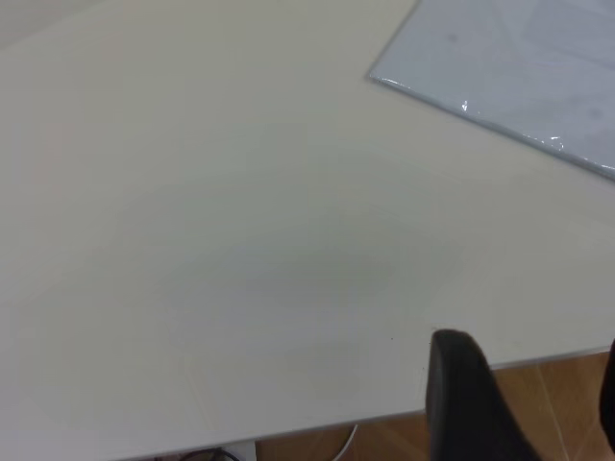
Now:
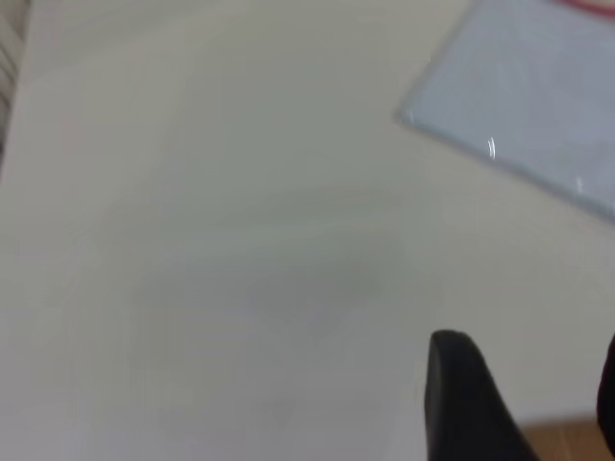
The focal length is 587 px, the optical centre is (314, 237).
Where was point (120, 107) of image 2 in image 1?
[82, 66]
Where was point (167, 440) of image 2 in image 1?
[145, 398]
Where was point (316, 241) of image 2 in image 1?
[289, 195]
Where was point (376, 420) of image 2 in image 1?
[355, 368]
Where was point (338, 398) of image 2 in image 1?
[316, 348]
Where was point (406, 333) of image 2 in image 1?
[383, 282]
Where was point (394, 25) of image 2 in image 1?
out of view
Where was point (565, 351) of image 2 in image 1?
[541, 291]
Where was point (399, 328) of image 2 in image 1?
[375, 278]
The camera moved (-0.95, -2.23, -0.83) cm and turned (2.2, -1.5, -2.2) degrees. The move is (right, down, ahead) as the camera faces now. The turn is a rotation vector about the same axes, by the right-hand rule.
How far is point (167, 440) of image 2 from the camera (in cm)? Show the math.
Match in image 1: (145, 398)
Lens distortion: small
Corrected for the turn = (145, 398) rotated by (-2.2, 1.5, 2.2) degrees = (153, 415)
Parallax in y = 415 - 440 = -25 px
Pixels from centre = 415 - 237 = 178 px
Depth = (focal length * move down - pixels from centre * move ahead) / parallax = (587 * (-2.23) - 178 * (-0.83)) / (-25) = (-1309.01 - (-147.74)) / (-25) = -1161.27 / (-25) = 46.5 cm
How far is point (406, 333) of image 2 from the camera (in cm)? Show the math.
Match in image 1: (383, 282)
Lens distortion: small
Corrected for the turn = (383, 282) rotated by (-2.2, 1.5, 2.2) degrees = (397, 308)
Parallax in y = 308 - 333 = -25 px
Pixels from centre = 308 - 237 = 71 px
Depth = (focal length * move down - pixels from centre * move ahead) / parallax = (587 * (-2.23) - 71 * (-0.83)) / (-25) = (-1309.01 - (-58.93)) / (-25) = -1250.08 / (-25) = 50.0 cm
